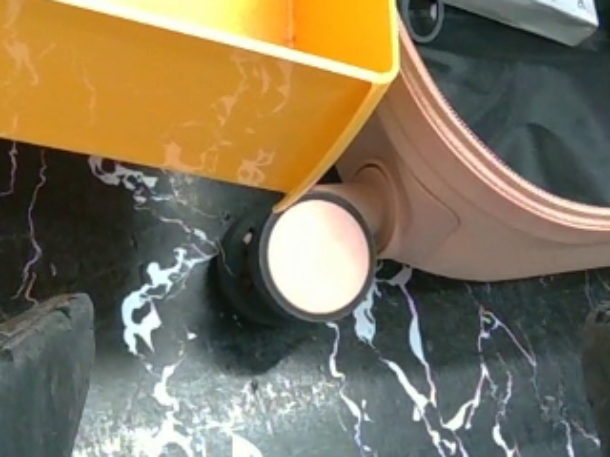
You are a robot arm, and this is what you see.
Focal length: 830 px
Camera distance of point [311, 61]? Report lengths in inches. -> Approx. 8.6 in
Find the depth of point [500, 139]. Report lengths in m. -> Approx. 0.442 m
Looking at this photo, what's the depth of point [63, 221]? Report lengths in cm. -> Approx. 35.6 cm
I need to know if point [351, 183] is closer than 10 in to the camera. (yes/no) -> No
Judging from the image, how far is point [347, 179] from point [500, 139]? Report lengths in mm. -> Approx. 114 mm
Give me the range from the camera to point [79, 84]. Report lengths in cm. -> Approx. 22.4 cm
